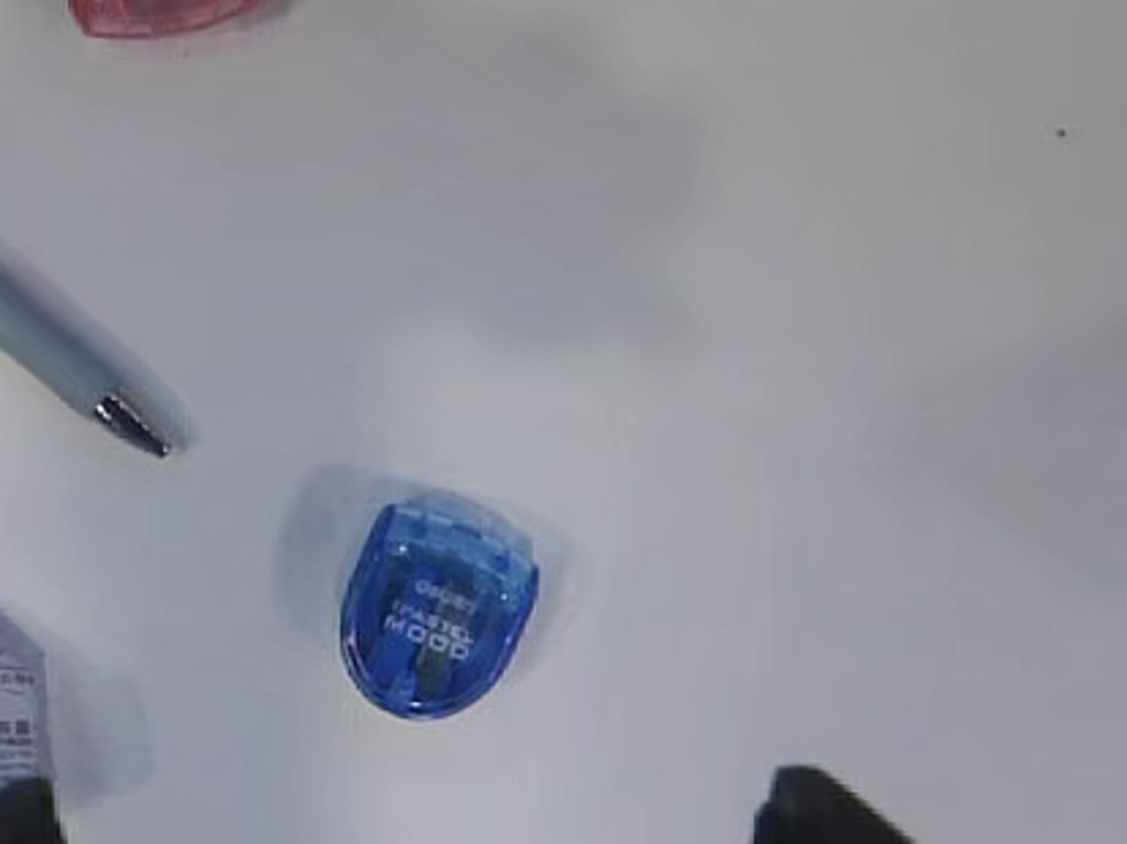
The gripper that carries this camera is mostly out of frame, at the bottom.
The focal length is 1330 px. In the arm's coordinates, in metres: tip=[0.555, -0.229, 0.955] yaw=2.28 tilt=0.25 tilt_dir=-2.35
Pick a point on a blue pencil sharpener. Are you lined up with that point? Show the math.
Blue pencil sharpener: at (436, 608)
Spot straight below the gripper: (400, 522)
Offset right in the picture: about 0.007 m
Offset up in the picture: about -0.016 m
Picture right, in the arm's axes = (cos(yaw), sin(yaw)) = (cos(2.28), sin(2.28)) = (-0.651, 0.759)
Picture up, in the arm's axes = (-sin(yaw), cos(yaw)) = (-0.759, -0.651)
Move = offset right * picture right + offset up * picture up = 0.007 * (-0.651, 0.759) + (-0.016) * (-0.759, -0.651) = (0.008, 0.016) m
Goal = tip + move = (0.555, -0.229) + (0.008, 0.016) = (0.563, -0.213) m
Length of the move = sqrt(0.008^2 + 0.016^2) = 0.018 m
Lined up (within 0.02 m)? 0.018 < 0.02, so yes
